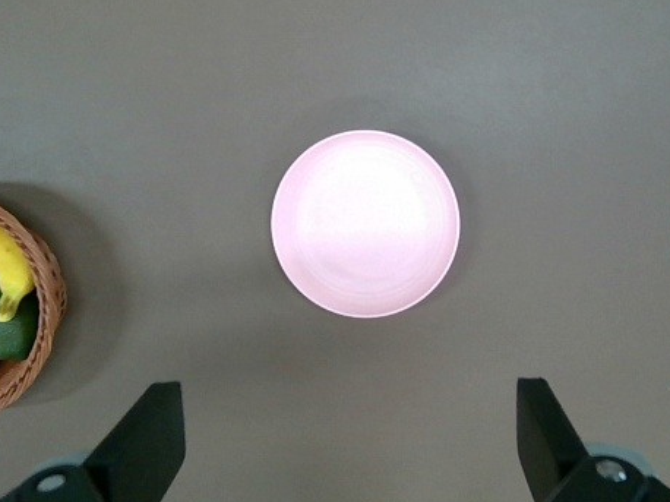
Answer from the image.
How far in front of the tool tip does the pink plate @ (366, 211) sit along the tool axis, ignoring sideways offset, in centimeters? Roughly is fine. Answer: 45 cm more.
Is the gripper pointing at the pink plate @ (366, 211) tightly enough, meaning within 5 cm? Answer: Yep.
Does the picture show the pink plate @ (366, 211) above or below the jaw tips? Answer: The pink plate @ (366, 211) appears above the jaw tips in the picture.
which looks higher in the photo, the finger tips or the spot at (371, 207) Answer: The spot at (371, 207) is higher in the photo.
